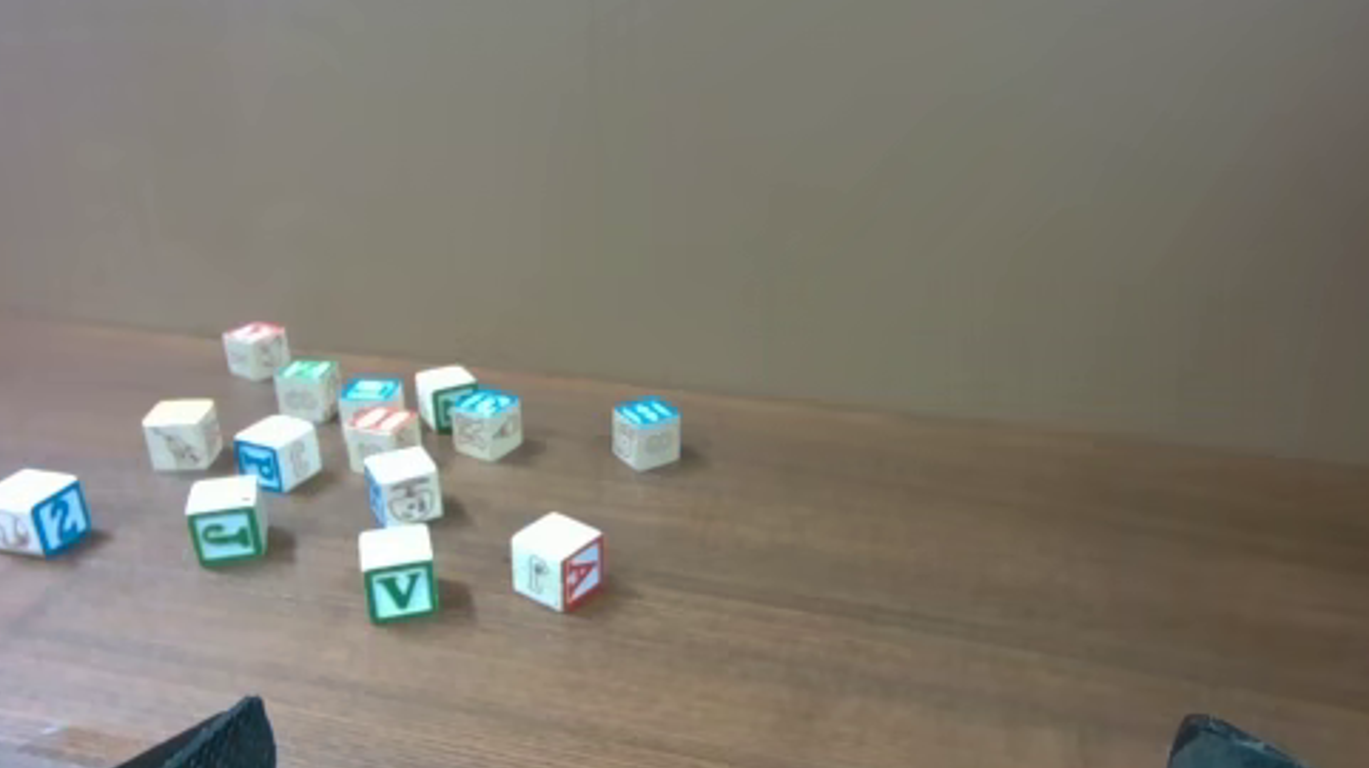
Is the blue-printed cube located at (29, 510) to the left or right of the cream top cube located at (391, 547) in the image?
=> left
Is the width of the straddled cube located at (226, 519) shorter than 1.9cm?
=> no
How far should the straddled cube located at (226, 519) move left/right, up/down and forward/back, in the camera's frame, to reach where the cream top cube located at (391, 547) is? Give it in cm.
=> 8.8cm to the right, then 0.9cm down, then 2.8cm back
